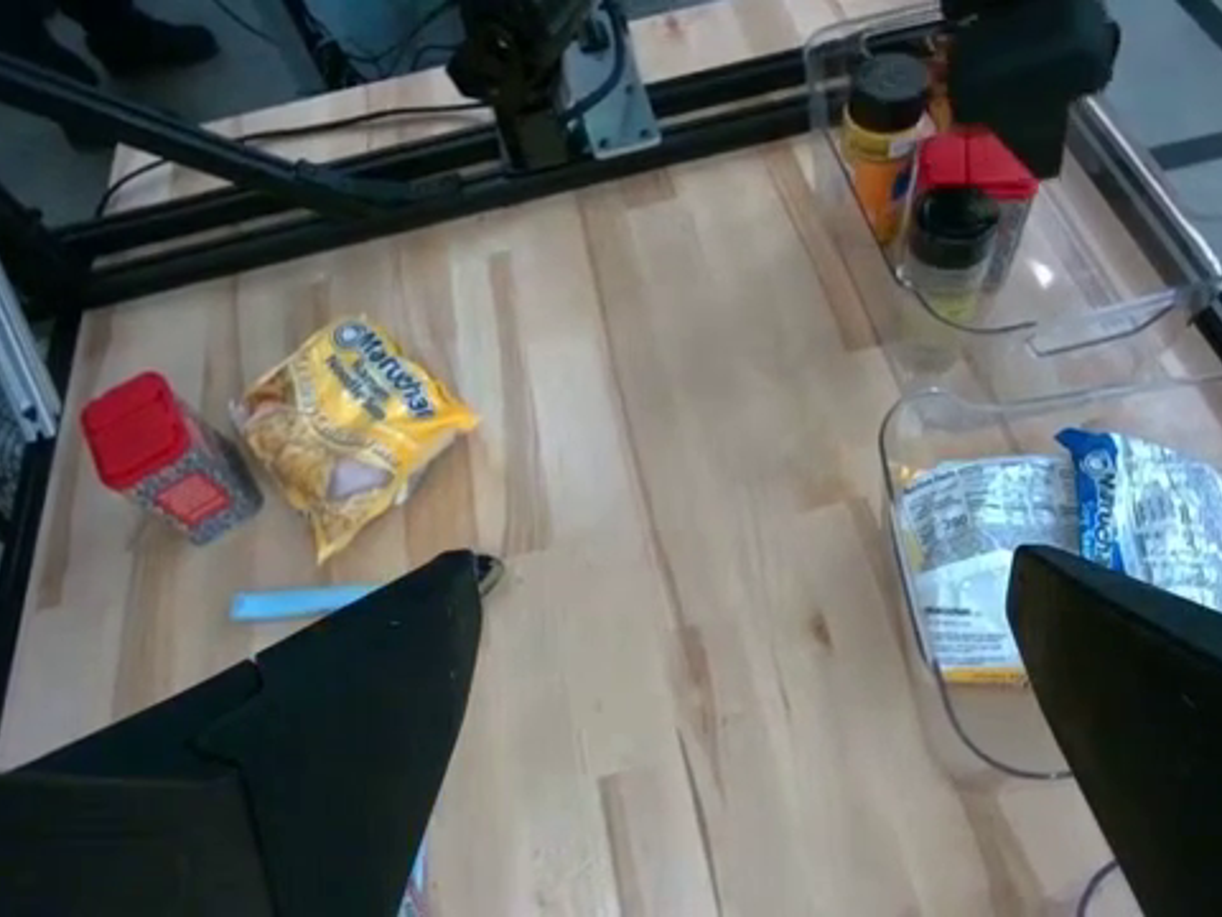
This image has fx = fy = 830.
How wide must the gripper open to fit around the beef ramen packet at (350,419)? I need it in meters. Digits only. 0.104
0.07m: is the red lid at (136,429) wider than that? (Y/N) N
